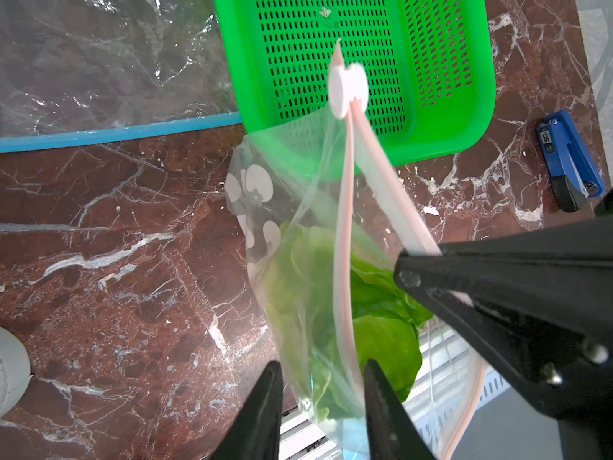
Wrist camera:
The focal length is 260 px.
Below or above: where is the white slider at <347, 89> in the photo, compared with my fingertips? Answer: above
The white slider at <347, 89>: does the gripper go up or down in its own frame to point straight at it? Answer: up
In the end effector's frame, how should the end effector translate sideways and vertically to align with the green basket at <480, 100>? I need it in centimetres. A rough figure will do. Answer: 17 cm right, 8 cm up
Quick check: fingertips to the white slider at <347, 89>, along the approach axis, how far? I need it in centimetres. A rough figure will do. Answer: 3 cm
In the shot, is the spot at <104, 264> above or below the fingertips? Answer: above
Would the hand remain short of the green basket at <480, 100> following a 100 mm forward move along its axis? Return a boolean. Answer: true
